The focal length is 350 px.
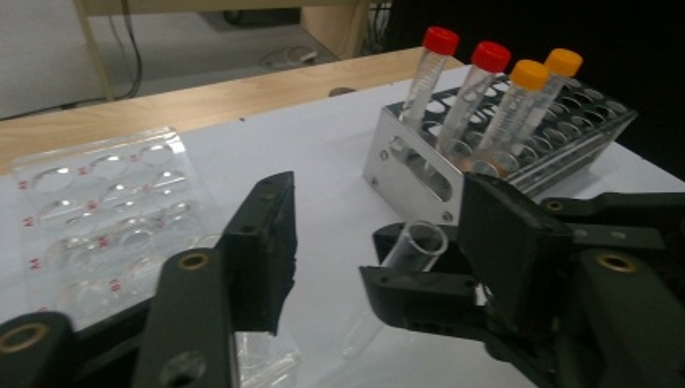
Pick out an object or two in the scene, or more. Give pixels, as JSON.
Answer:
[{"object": "uncapped clear tube", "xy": [412, 243]}]

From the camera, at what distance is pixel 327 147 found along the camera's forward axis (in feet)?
1.096

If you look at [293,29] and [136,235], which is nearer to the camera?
[136,235]

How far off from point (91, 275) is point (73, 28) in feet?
7.323

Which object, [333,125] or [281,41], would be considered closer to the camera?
[333,125]

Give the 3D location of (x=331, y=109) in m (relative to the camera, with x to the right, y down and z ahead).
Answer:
(-0.009, -0.091, 0.379)

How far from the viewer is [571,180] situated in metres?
0.364

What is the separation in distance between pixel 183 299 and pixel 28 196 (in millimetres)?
157

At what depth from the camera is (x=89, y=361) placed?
0.205 ft

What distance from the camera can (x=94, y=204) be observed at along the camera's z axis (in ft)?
0.545

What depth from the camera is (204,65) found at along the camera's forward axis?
5.558 feet

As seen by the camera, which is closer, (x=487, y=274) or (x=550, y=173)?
(x=487, y=274)

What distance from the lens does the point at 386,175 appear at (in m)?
0.285

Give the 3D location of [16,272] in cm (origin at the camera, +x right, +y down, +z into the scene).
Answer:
(-19.2, 4.7, 20.7)

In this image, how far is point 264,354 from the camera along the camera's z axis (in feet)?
0.431

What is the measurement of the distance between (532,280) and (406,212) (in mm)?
209

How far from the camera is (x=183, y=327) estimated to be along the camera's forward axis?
5.5cm

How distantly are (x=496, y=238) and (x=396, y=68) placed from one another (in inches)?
18.90
